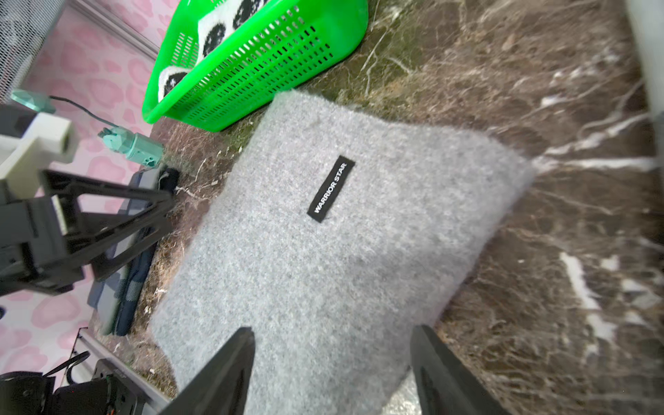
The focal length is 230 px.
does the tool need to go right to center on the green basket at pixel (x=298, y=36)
no

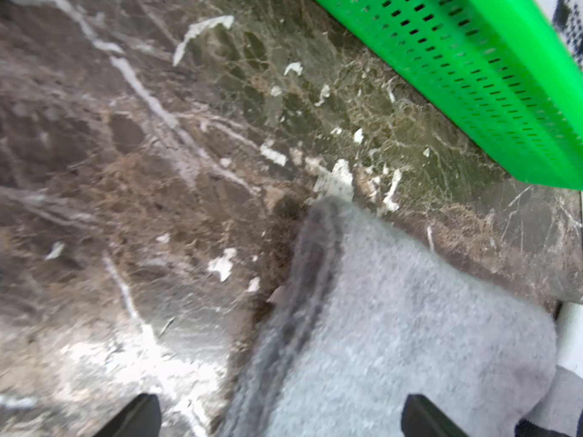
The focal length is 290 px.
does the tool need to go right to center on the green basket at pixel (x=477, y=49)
yes

